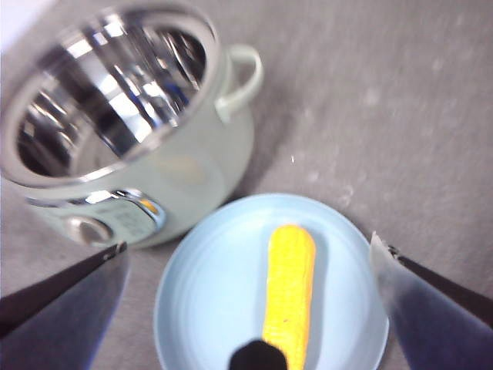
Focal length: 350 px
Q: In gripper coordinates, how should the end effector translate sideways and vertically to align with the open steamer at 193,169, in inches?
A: Left: 2.0in / down: 1.1in
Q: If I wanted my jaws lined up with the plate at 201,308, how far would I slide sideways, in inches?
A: Left: 1.9in
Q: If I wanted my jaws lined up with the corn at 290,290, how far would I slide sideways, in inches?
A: Right: 1.2in
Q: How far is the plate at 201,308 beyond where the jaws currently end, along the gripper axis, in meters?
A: 0.144m
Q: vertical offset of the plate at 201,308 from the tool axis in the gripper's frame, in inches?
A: Down: 6.0in
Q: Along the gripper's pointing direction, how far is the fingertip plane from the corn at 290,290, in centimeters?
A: 11.2cm
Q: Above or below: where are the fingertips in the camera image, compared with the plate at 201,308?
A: Above
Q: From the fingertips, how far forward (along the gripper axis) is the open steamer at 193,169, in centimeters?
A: 17.6cm
